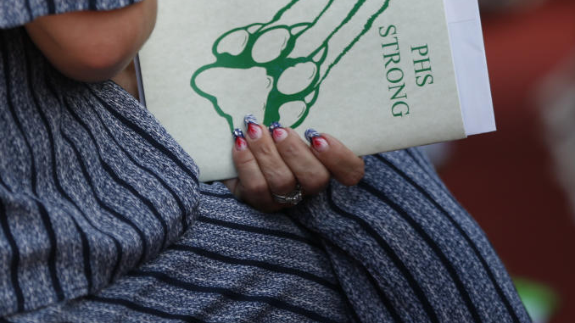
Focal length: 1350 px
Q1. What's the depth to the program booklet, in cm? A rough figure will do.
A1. approximately 82 centimeters

